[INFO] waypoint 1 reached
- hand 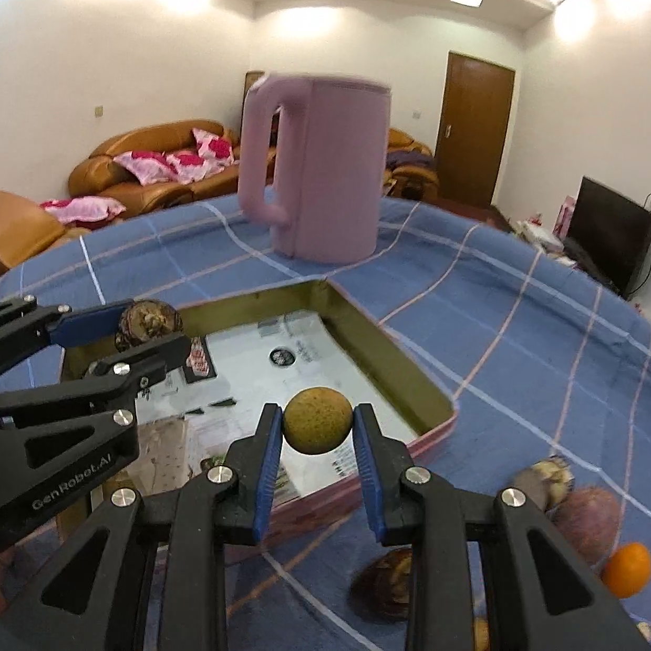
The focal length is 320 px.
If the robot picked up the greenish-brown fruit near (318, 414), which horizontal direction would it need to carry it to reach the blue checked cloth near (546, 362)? Right.
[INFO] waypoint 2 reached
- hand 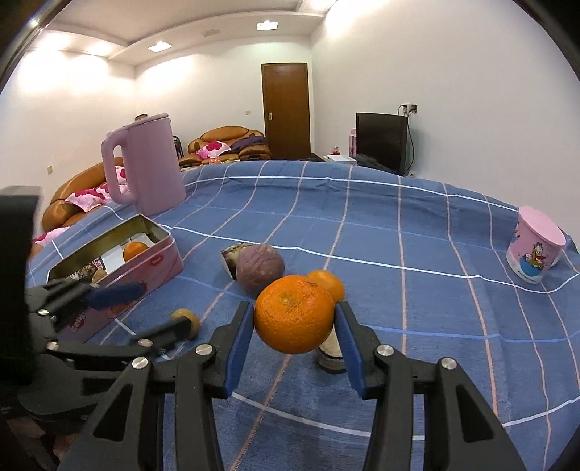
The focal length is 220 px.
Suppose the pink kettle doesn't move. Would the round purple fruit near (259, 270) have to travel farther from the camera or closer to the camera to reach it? Farther.
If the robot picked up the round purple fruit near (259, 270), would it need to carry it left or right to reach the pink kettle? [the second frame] Left.
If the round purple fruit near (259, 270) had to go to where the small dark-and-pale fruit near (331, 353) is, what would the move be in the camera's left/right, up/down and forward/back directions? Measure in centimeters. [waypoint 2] 5.3 cm to the right; 4.9 cm down; 6.0 cm back.
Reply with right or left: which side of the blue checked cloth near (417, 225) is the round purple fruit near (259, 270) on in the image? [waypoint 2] Left.
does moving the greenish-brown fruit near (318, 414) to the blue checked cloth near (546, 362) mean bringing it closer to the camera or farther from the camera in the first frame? Farther.
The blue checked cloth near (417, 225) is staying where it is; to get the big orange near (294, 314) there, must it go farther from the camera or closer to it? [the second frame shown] Farther.
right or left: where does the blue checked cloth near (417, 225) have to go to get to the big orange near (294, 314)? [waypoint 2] Left.
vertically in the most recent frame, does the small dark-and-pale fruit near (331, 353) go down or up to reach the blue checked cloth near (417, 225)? Up.
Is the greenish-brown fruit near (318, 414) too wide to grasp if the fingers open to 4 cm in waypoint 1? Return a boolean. False
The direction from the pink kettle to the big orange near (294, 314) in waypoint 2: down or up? Down.
